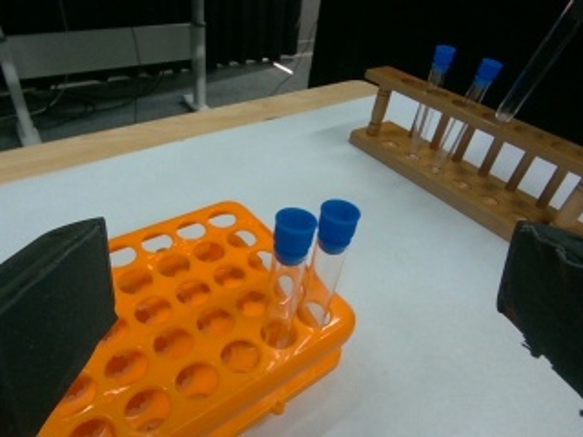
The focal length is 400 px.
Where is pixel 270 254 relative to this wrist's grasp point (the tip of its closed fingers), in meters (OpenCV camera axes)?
(-0.016, 0.014, 0.125)

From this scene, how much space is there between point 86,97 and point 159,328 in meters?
2.019

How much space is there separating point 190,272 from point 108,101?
193.3cm

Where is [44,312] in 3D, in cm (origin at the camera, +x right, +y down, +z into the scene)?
(-4.0, 1.5, 6.1)

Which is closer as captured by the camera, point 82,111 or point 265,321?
point 265,321

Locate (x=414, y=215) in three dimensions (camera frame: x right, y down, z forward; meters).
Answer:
(0.112, -0.003, 0.369)

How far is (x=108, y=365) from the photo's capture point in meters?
0.168

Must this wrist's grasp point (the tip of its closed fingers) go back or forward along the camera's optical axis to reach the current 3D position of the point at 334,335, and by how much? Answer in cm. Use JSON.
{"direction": "forward", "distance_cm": 8.4}

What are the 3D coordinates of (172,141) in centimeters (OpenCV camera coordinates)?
(-14.2, -9.2, 46.1)

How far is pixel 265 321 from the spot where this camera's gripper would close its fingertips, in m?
0.088

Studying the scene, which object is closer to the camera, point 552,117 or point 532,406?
point 532,406

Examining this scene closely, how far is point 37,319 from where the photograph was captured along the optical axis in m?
0.060

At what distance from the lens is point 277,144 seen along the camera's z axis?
442 millimetres

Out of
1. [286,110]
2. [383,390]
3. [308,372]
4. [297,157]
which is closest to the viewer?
[308,372]

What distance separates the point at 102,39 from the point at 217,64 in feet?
3.087

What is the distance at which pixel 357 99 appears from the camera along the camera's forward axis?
58.0cm

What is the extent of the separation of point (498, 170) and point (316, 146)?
205mm

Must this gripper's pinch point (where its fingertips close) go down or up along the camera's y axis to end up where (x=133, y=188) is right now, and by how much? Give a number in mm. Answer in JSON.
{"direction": "up", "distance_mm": 35}

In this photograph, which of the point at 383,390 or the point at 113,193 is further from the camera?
the point at 113,193

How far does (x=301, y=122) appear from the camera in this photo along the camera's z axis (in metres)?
0.494

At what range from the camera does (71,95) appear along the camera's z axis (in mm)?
1846

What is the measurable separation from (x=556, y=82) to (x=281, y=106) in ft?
2.382

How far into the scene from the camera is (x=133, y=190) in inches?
13.60

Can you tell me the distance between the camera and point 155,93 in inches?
78.11

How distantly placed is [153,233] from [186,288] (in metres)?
0.047

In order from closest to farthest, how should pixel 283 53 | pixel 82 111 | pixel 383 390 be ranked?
pixel 383 390
pixel 82 111
pixel 283 53

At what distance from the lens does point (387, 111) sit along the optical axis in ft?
1.818
